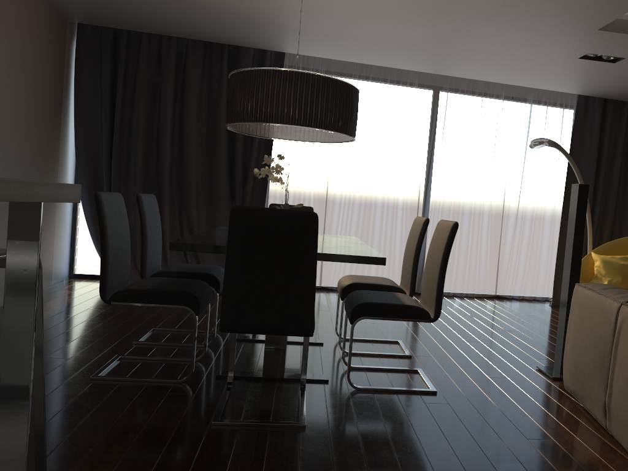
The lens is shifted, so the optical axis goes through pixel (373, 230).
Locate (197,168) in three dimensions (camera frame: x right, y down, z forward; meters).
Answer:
(-1.84, -0.64, 5.65)

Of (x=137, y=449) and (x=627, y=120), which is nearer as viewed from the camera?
(x=137, y=449)

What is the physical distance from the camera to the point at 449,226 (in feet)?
10.00

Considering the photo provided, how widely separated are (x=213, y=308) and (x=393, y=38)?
286cm

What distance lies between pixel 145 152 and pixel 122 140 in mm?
256

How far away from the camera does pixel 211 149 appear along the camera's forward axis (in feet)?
18.6

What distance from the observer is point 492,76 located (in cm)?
575

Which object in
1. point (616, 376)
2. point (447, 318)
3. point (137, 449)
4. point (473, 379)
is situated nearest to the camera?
point (137, 449)

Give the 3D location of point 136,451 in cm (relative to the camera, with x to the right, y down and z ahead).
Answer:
(-91, 84, 206)

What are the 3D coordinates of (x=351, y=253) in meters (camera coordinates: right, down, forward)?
(-0.11, 0.12, 2.75)

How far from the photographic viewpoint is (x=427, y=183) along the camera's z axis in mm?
6448

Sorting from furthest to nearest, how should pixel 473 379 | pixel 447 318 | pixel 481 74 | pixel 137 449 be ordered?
pixel 481 74 → pixel 447 318 → pixel 473 379 → pixel 137 449

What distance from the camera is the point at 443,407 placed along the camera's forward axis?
9.19ft

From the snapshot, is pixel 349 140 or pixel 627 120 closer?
pixel 349 140

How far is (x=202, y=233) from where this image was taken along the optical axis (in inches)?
128

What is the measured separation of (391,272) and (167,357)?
351 centimetres

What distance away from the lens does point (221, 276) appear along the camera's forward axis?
365 centimetres

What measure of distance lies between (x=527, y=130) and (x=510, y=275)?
180cm

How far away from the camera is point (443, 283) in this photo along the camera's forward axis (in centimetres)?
299

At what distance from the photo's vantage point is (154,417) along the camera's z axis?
93.4 inches

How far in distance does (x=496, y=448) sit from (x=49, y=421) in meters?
1.90

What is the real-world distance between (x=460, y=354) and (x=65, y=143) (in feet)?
14.0

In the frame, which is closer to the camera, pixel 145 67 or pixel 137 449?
pixel 137 449
